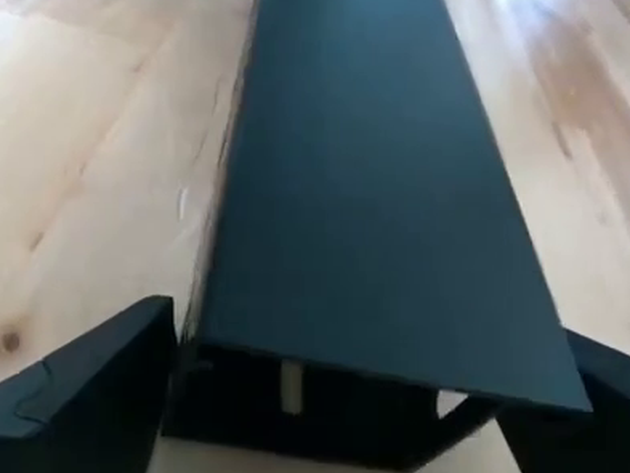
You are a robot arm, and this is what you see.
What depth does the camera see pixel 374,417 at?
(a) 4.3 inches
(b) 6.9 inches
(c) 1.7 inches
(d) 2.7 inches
a
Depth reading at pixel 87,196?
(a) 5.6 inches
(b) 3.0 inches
a
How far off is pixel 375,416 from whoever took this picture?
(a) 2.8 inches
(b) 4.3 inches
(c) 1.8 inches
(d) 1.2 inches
b
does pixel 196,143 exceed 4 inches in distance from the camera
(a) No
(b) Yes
b
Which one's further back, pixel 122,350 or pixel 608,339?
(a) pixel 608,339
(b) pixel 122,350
a
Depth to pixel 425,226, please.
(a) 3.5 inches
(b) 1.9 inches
a
